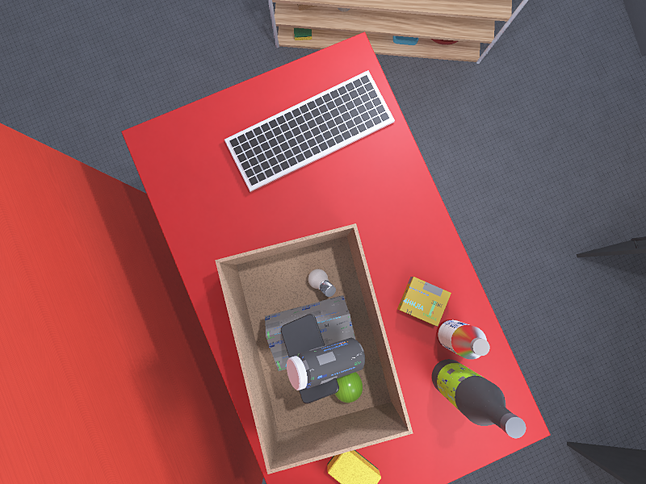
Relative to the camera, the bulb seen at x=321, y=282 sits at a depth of eighty-six centimetres.
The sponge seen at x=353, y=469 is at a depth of eighty-five centimetres.
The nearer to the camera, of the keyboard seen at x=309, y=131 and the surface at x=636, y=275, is the keyboard seen at x=309, y=131.
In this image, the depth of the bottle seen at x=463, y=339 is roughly seventy-eight centimetres.
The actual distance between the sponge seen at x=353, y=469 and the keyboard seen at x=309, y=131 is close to seventy-one centimetres.
